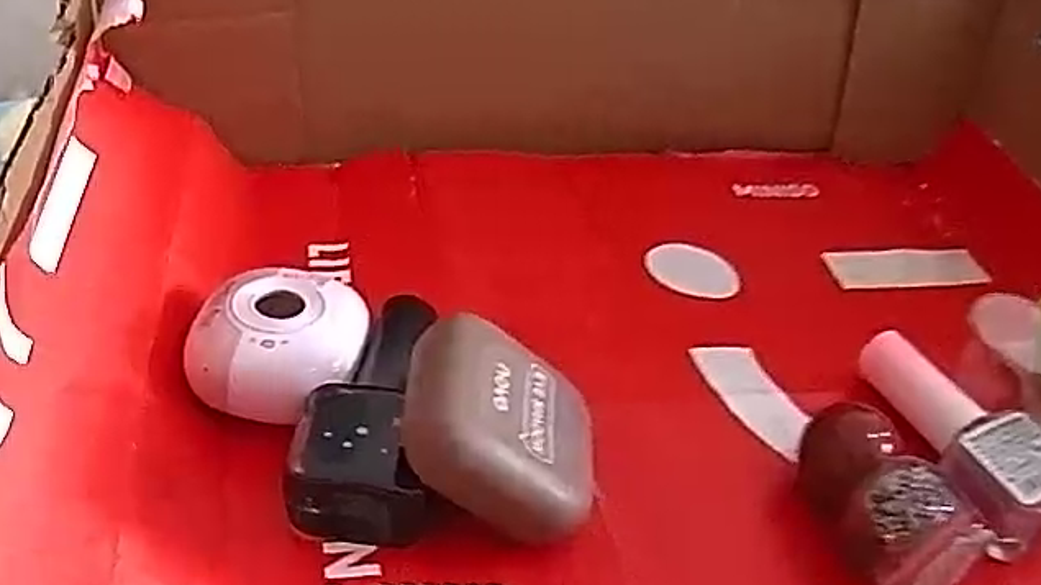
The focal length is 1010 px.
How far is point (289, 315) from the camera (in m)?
0.259
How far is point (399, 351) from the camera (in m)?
0.265
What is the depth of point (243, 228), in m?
0.330
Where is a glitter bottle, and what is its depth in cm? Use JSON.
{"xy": [899, 495], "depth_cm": 22.6}
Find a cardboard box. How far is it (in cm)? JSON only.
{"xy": [553, 2], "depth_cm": 34.3}
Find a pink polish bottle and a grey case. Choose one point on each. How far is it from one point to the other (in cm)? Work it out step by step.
Pink polish bottle: pixel (989, 446), depth: about 24.9 cm
Grey case: pixel (505, 423), depth: about 22.6 cm
Offset across the image: about 13.0 cm
Depth offset = 24.9 - 22.6 = 2.3 cm
Straight-line distance = sqrt(offset across the image^2 + depth offset^2) = sqrt(13.0^2 + 2.3^2) = 13.2 cm
